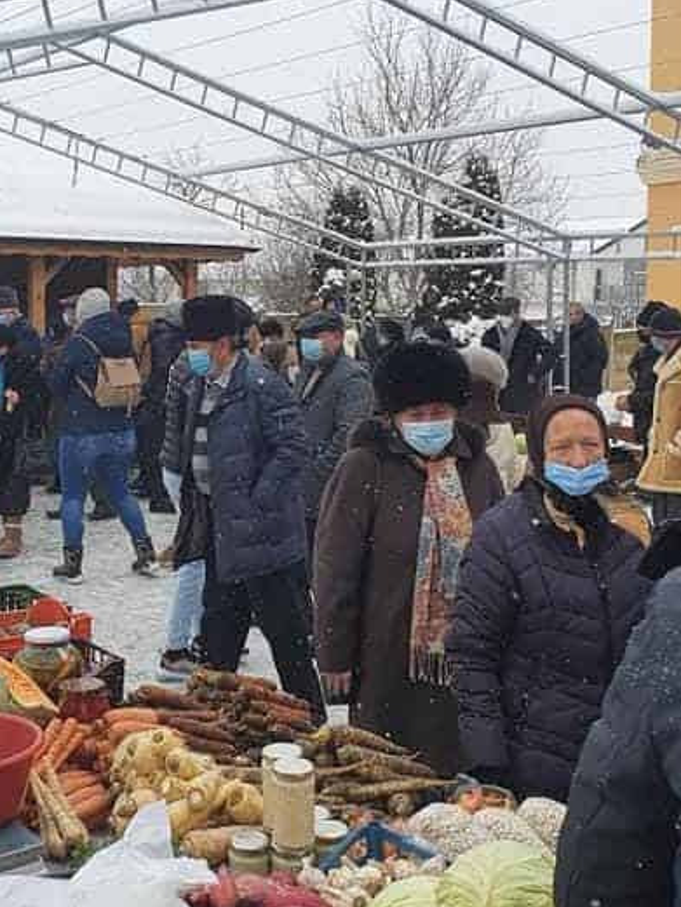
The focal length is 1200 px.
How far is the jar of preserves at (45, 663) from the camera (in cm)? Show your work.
Endpoints: (47, 625), (47, 693)
True size ≈ 22.3 cm
Apparent size = 693 - 625 = 68 px
Distance from the camera = focal length * true size / apparent size = 1200 * 22.3 / 68 = 393.5 cm
